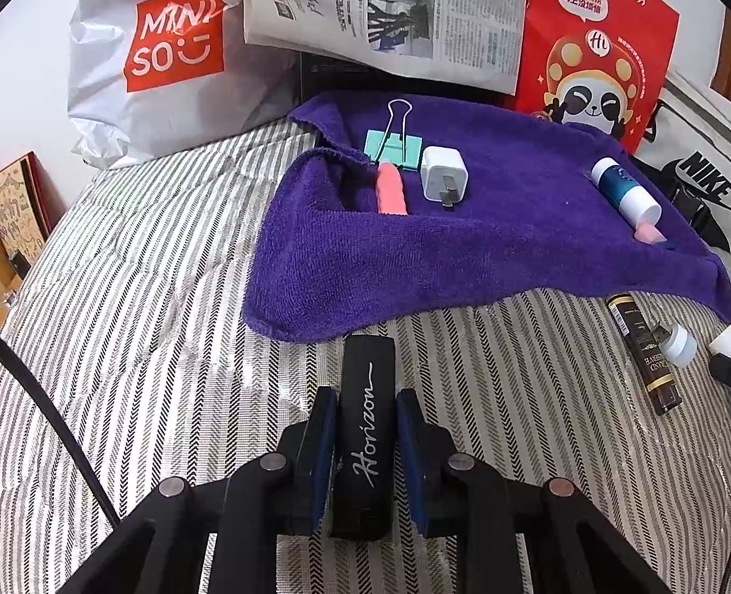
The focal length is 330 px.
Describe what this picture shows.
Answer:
A black two-fingered gripper is around a dark box marked "Horizon" on striped fabric, with a purple towel holding small items behind it and several bags at the back.
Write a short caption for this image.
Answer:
Gripper at a black Horizon box
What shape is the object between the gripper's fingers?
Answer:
It is a long, narrow rectangular block.
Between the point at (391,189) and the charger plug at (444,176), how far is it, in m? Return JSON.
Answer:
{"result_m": 0.035}
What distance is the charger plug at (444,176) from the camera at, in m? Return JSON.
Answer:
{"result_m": 0.193}
